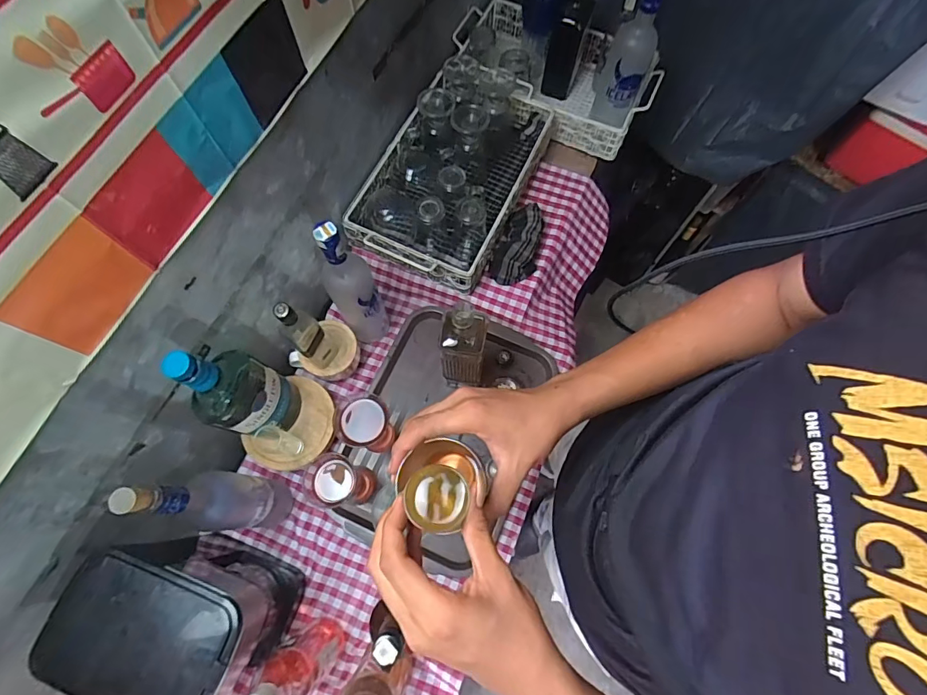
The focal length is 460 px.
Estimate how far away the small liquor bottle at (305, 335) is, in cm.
68.9
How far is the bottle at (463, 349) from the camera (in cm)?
72.0
